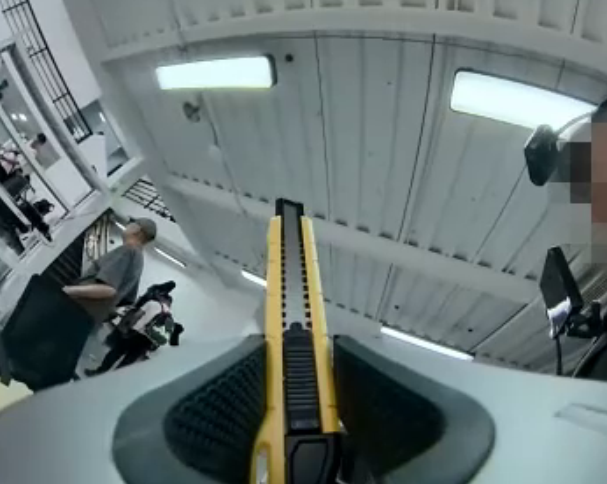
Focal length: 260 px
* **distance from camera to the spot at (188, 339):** 5.39 metres
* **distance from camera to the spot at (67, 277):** 4.74 metres
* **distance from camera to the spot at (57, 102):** 5.42 metres
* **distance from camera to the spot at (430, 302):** 3.03 metres
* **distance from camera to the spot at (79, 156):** 2.23 metres
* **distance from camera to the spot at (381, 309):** 3.73 metres
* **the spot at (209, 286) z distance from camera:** 6.06 metres
